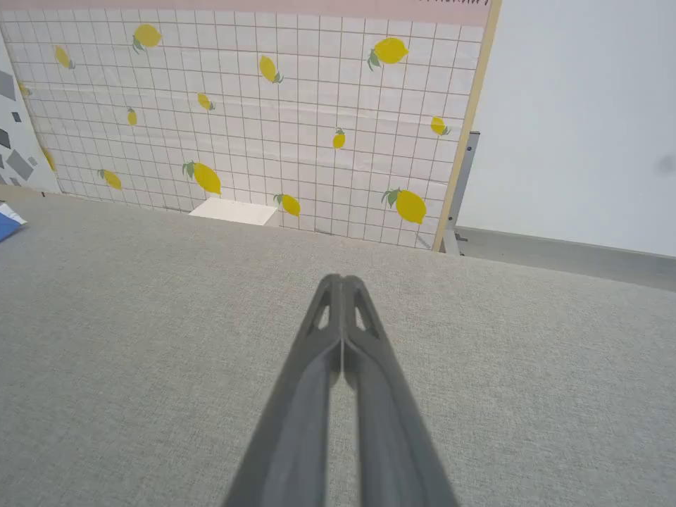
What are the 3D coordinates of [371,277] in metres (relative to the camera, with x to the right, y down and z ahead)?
(0.037, 0.026, 0.380)

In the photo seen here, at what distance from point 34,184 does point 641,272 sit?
2018 mm

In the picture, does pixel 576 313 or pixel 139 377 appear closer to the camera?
pixel 139 377

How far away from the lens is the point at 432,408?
0.809 feet

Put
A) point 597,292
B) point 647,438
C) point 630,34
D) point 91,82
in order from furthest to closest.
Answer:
point 91,82 > point 630,34 > point 597,292 > point 647,438

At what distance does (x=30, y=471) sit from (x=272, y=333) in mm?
176

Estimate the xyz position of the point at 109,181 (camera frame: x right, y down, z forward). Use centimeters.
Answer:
(-72.8, -23.1, 108.3)

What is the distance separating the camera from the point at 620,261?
105.9cm

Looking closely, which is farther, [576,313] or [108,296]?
[576,313]

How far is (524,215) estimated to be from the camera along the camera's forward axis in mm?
1047

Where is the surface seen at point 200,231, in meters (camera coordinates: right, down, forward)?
(-0.178, -0.029, 0.448)

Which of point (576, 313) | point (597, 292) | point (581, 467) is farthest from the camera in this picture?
point (597, 292)

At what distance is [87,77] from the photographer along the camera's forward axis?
906 mm

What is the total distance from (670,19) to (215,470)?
3.876 feet

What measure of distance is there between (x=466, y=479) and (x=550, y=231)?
104.0 cm

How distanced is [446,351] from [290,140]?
73.6cm

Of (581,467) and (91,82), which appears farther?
(91,82)

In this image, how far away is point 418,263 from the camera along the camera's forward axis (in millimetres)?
417

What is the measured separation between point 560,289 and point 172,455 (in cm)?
40.7

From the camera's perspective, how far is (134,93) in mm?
906

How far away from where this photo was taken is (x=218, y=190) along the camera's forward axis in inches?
40.02

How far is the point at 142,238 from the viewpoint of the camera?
0.425 meters

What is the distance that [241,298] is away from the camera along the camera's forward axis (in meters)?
0.334
